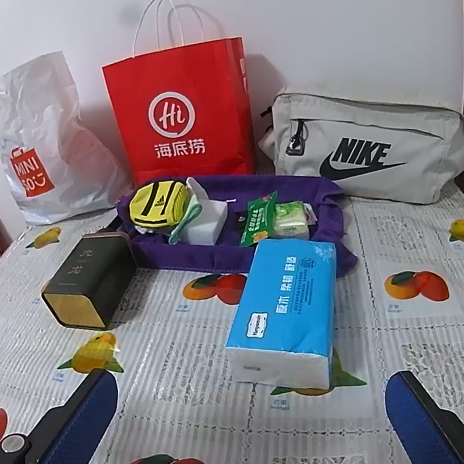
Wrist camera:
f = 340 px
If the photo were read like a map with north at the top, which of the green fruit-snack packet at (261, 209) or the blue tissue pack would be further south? the blue tissue pack
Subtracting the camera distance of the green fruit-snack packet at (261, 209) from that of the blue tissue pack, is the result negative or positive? negative
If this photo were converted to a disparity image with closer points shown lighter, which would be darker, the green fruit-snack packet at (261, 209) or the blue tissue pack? the green fruit-snack packet
